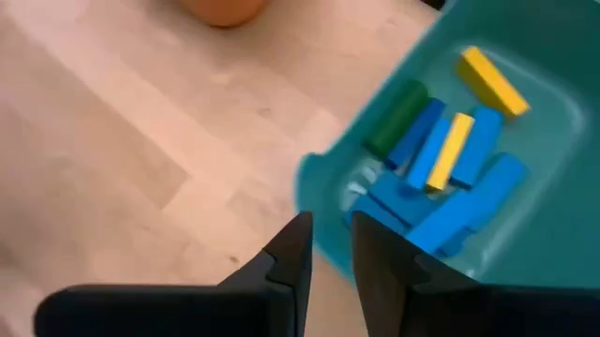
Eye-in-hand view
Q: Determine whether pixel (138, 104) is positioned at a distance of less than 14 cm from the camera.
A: no
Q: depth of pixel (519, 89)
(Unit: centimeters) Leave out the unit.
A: 29.3
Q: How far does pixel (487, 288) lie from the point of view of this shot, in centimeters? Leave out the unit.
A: 3.7
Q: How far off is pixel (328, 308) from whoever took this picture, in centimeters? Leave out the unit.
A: 27.8
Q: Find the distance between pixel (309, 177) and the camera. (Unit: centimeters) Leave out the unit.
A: 20.6
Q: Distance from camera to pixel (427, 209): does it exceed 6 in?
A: yes
